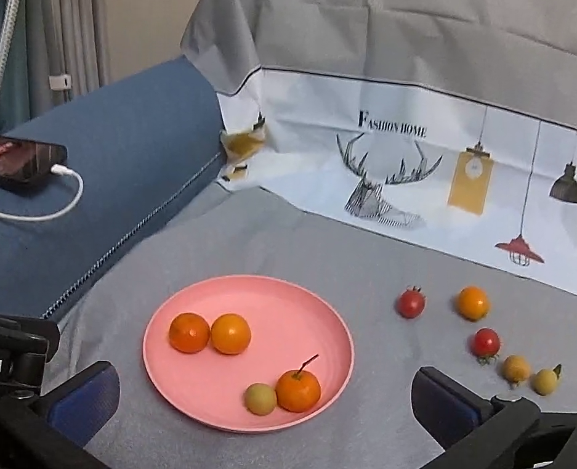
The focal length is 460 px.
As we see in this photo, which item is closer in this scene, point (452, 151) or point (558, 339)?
point (558, 339)

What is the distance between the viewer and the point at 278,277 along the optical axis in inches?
21.83

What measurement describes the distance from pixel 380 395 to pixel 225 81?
22.16 inches

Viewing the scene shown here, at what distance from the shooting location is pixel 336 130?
790 mm

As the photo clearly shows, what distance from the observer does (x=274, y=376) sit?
1.369 ft

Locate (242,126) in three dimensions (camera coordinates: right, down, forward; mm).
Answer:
(-73, -174, 726)

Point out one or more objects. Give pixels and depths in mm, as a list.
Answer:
- pink plate (270, 300): 498 mm
- phone (3, 158): 397 mm
- blue padded armrest (98, 191): 469 mm
- pale round fruit (260, 397): 378 mm

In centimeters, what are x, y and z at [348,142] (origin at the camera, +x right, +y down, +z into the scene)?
(10.4, -16.1, 79.0)

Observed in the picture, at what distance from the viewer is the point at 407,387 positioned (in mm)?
424

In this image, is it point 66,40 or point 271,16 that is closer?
point 271,16

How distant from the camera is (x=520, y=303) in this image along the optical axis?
0.537 m

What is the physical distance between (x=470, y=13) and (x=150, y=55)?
0.775 metres

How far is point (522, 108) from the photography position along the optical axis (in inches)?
26.33

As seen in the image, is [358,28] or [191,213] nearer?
[191,213]

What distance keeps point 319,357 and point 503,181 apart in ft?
1.546

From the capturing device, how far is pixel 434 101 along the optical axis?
2.339ft

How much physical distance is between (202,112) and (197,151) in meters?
0.064

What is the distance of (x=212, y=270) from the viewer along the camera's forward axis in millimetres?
543
